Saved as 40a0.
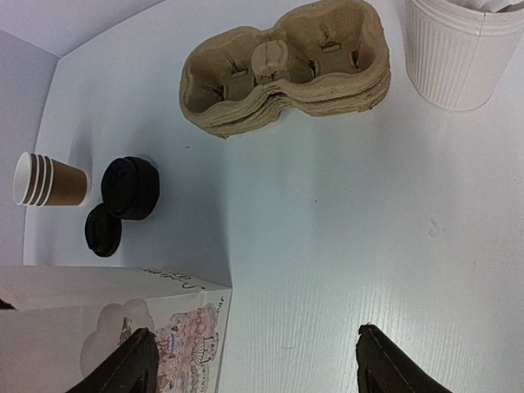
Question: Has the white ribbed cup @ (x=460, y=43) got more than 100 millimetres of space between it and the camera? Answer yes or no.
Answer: yes

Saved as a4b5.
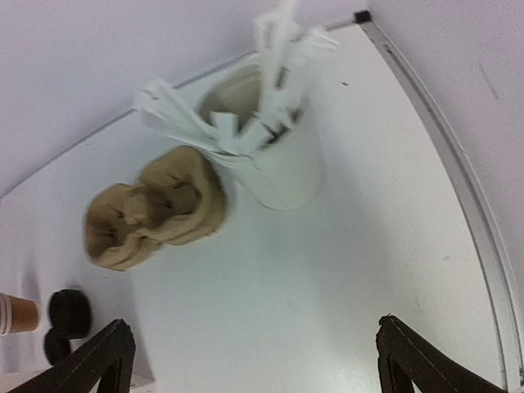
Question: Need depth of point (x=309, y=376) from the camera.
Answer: From where the picture was taken, point (x=309, y=376) is about 284 millimetres away.

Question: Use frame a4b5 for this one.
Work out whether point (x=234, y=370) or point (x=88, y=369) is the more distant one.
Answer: Of point (x=234, y=370) and point (x=88, y=369), the more distant from the viewpoint is point (x=234, y=370).

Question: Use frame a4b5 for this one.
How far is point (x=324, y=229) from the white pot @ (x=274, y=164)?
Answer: Going straight from point (x=324, y=229) to the white pot @ (x=274, y=164) covers 141 millimetres.

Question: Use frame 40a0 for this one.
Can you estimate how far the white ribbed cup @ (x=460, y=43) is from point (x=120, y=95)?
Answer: In the real scene, point (x=120, y=95) and the white ribbed cup @ (x=460, y=43) are separated by 517 millimetres, point to point.

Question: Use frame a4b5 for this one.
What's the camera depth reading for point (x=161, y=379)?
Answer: The camera sees point (x=161, y=379) at a depth of 335 millimetres.

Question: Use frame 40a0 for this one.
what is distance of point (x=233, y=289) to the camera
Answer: The distance between the camera and point (x=233, y=289) comes out to 337 millimetres.

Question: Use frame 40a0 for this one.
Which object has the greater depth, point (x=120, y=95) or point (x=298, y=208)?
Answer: Out of point (x=120, y=95) and point (x=298, y=208), the one further from the camera is point (x=120, y=95).

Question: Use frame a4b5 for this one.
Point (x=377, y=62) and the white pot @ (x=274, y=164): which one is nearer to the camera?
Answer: Of point (x=377, y=62) and the white pot @ (x=274, y=164), the camera is closer to the white pot @ (x=274, y=164).

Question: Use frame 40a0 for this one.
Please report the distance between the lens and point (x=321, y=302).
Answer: In camera coordinates, point (x=321, y=302) has a depth of 293 millimetres.

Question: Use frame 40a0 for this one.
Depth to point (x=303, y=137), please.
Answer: Point (x=303, y=137) has a depth from the camera of 326 millimetres.

